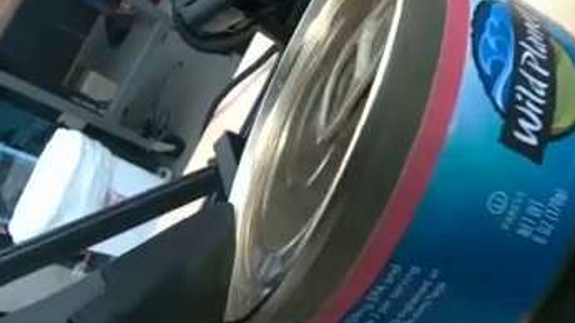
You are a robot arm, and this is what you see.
> Please tell me the depth of the blue-labelled tin seen at 449,149 as seen from the camera.
Approximately 0.08 m.
> Range to the surface at 165,114?
Approximately 3.02 m.
> Order the surface at 271,24 and the surface at 346,10 by distance to the camera: which is closest?
The surface at 346,10.
> Under 2 m from the camera, the surface at 95,84?
No.
